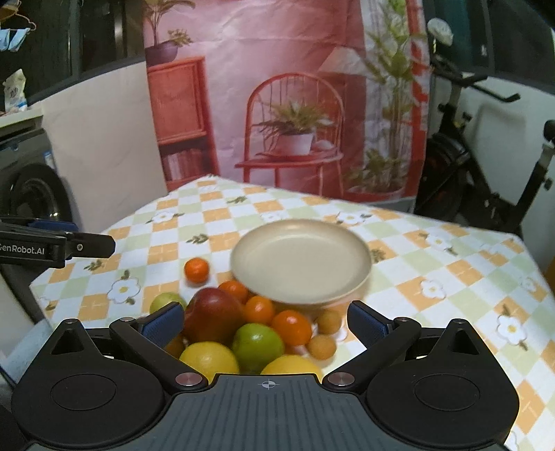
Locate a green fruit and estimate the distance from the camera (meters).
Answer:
[258, 342], 0.219 meters

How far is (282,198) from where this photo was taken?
58.1cm

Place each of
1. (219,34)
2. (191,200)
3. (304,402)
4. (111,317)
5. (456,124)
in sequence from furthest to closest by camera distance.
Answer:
(456,124) > (219,34) > (191,200) > (111,317) > (304,402)

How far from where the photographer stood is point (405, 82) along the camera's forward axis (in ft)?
2.939

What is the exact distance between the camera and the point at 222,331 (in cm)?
23.0

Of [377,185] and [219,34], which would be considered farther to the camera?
[377,185]

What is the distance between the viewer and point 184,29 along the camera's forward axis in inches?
25.15

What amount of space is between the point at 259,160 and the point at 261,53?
16.62 inches

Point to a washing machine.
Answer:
(31, 187)

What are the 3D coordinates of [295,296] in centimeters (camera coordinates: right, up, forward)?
(3.7, -6.6, 31.4)

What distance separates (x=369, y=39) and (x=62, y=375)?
1.247 meters

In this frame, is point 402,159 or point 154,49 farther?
point 402,159

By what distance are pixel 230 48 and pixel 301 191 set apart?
0.652 metres

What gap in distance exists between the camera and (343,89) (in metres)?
0.883

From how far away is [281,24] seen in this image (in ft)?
2.291

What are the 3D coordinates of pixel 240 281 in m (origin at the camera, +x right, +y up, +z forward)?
(-0.031, -0.047, 0.316)

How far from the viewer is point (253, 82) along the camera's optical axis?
809 mm

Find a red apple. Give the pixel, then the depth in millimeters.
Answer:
(213, 314), 228 millimeters

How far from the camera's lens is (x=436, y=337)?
71mm

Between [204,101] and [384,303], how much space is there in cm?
85.1

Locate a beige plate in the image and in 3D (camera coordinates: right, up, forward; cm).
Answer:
(300, 260), at (5.2, -2.7, 37.6)
